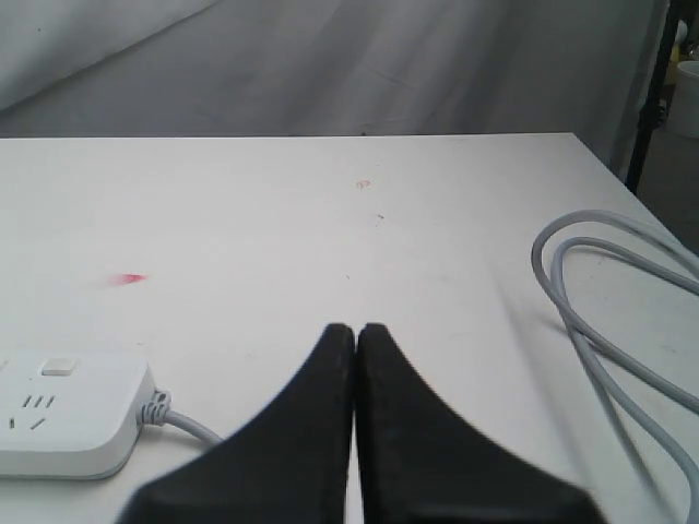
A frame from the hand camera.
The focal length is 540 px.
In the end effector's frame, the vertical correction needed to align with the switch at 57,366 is 0.105m down.
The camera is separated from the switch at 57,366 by 0.316m.
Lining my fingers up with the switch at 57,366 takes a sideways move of 0.169m left.
